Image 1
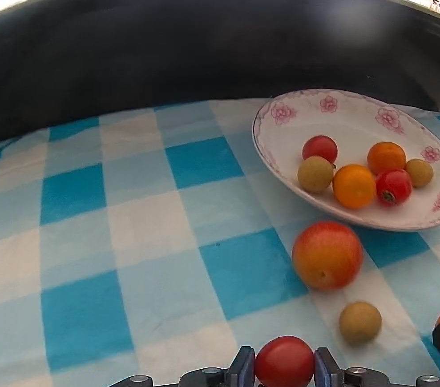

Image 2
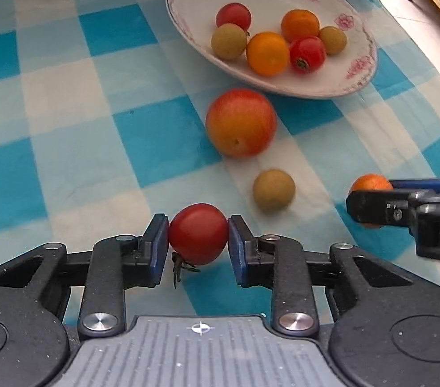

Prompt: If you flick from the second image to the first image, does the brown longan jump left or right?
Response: right

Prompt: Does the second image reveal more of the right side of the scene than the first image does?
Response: yes

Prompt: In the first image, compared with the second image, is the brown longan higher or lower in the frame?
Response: lower

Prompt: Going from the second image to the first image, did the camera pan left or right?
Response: left

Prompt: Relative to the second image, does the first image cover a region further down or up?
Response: up

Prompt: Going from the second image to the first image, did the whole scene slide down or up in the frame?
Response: down

